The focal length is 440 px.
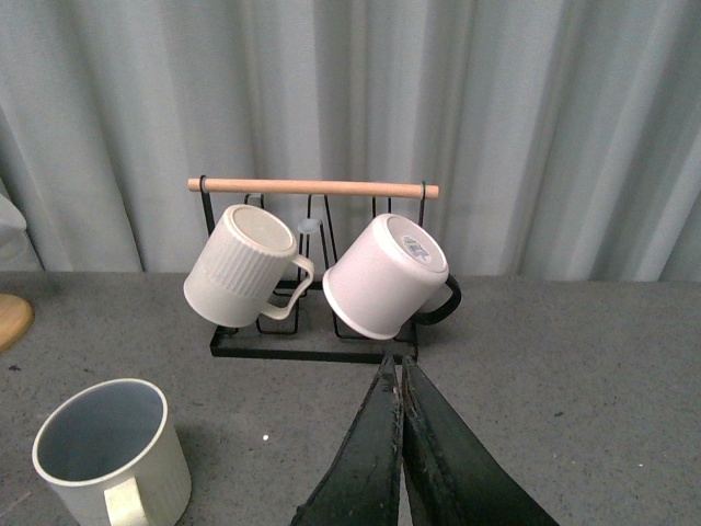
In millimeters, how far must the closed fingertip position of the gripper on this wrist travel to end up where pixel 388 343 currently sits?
400

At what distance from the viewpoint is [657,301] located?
578 millimetres

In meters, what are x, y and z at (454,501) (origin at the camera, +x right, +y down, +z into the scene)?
(0.014, 0.033, 0.061)

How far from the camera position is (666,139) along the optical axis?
54.1cm

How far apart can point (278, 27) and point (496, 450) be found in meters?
0.475

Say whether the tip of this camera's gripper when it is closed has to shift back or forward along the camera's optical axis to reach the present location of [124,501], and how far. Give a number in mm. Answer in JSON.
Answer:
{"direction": "forward", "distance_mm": 155}

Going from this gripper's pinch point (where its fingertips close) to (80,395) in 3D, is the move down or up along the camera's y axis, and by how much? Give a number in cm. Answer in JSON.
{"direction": "down", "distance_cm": 6.6}

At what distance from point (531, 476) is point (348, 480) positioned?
365mm

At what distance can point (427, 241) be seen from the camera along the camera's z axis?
42.3 cm

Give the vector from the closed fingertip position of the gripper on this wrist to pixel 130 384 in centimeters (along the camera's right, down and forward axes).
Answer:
(-16.9, 6.2, 21.7)

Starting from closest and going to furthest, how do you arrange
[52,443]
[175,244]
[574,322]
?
[52,443], [574,322], [175,244]

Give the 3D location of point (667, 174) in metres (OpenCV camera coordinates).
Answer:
(0.405, -0.120, 0.552)

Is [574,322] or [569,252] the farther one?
[569,252]

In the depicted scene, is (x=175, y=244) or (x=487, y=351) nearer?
(x=487, y=351)

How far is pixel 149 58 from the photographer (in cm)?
47.1

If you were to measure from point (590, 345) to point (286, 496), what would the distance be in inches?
14.77

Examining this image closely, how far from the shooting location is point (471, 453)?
6.8 cm

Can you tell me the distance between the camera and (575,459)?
14.80 inches

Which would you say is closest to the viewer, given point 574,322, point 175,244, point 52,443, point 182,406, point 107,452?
point 52,443

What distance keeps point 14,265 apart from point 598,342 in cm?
78.1

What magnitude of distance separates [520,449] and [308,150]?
39.4cm

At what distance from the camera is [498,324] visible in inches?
20.99

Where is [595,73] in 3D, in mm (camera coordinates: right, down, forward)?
(287, -228, 508)

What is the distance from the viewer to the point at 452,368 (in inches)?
18.40

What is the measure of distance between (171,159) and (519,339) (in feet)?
1.548

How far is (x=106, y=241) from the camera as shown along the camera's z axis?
59.0 cm
